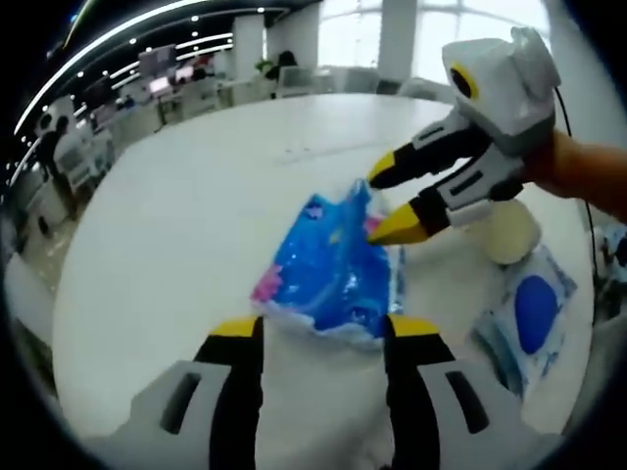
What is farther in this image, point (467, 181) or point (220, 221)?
point (220, 221)

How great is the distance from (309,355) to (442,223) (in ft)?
0.406

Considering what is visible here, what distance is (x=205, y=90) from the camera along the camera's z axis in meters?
1.899

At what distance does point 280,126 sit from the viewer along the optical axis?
44.0cm

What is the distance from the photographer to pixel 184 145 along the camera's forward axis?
396 mm

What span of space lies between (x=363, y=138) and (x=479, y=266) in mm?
327

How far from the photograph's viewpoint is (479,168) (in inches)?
3.95

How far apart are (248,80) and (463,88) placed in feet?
9.680

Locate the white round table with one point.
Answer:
(176, 225)

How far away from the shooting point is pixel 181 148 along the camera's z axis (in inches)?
15.20

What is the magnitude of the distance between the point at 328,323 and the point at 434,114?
101.4 centimetres

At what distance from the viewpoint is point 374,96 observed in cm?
90.1

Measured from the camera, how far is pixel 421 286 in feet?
0.526

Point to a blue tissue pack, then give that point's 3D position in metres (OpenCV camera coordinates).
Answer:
[327,269], at (0.004, 0.026, 0.135)

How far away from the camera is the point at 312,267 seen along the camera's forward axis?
0.140m

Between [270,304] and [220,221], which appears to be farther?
[220,221]

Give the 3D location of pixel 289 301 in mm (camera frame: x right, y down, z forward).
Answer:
(-20, 44, 123)

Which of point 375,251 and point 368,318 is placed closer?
point 368,318

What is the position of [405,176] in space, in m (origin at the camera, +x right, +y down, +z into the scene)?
(0.072, -0.047, 0.168)
